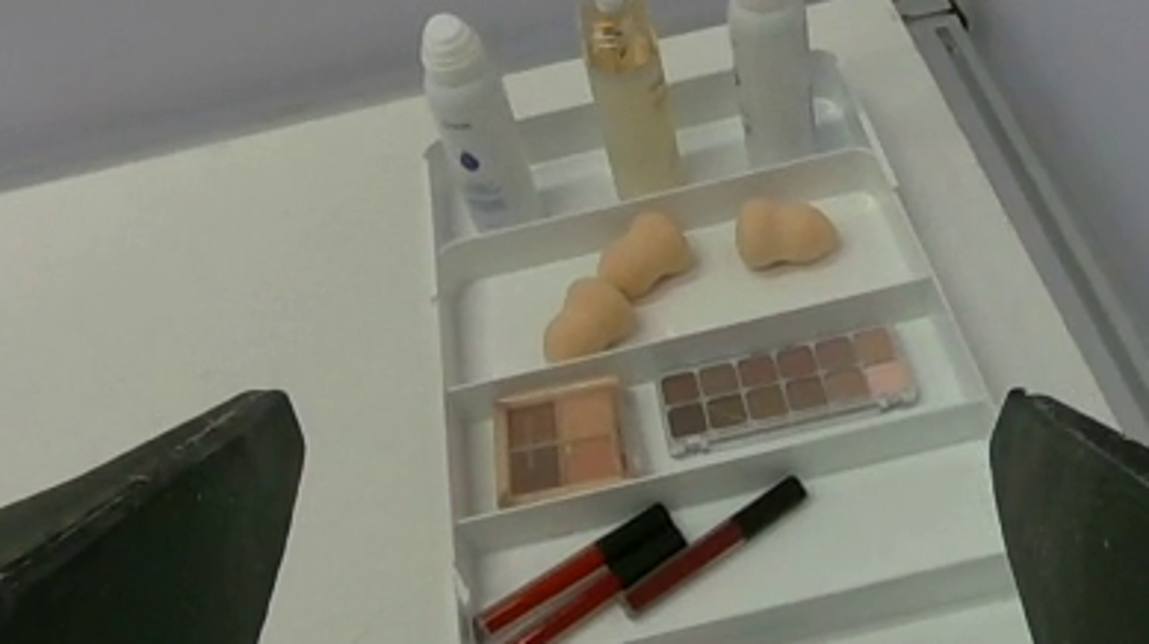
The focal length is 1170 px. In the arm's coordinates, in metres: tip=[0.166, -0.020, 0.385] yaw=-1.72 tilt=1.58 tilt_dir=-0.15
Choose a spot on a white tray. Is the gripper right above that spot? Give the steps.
White tray: pixel (928, 547)
Where the gripper would land: below the image
Gap right in the image ≈ 0.072 m
Gap up in the image ≈ 0.172 m
Image right, in the arm's axes = (cos(yaw), sin(yaw)) = (cos(-1.72), sin(-1.72)) = (-0.149, -0.989)
Image up, in the arm's axes = (-sin(yaw), cos(yaw)) = (0.989, -0.149)
Move = gap right × image right + gap up × image up = 0.072 × (-0.149, -0.989) + 0.172 × (0.989, -0.149) = (0.159, -0.097) m
Goal = tip + move = (0.166, -0.020) + (0.159, -0.097) = (0.325, -0.117) m
Distance to move = √(0.159² + (-0.097)²) = 0.186 m
Lined up (within 0.02 m)? 0.186 ≥ 0.02, so no
